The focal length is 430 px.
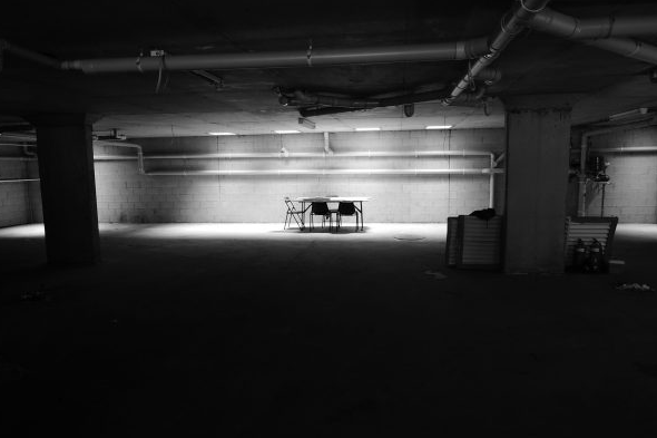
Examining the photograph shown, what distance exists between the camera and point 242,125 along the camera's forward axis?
9.40m

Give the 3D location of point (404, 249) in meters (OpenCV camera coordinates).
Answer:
(1.37, 0.54, 7.66)

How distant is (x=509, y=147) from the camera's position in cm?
572

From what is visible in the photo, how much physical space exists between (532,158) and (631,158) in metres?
6.86

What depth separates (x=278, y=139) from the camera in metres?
11.6

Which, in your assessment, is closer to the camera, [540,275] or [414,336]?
[414,336]

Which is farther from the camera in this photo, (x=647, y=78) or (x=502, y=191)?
(x=502, y=191)

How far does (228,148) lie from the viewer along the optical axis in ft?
38.8

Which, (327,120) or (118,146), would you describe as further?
(118,146)

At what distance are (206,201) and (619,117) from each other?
1010 centimetres

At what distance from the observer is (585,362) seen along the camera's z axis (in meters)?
3.06

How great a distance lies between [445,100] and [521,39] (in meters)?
1.84

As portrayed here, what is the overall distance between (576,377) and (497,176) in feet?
28.3

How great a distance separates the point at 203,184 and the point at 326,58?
9.45 m

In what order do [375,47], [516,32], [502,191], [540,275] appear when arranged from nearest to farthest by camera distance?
[516,32] < [375,47] < [540,275] < [502,191]

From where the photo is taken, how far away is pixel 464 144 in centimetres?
1091

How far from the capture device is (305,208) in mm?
11569

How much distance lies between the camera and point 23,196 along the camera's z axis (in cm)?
1253

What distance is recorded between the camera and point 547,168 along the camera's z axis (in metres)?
5.68

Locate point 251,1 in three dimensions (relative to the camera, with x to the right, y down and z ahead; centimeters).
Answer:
(-48, -136, 267)

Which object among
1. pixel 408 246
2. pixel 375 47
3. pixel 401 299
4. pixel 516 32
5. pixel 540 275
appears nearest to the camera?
pixel 516 32

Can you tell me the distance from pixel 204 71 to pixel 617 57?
3967 millimetres

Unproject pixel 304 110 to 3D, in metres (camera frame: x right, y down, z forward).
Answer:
(-0.35, -1.58, 6.22)
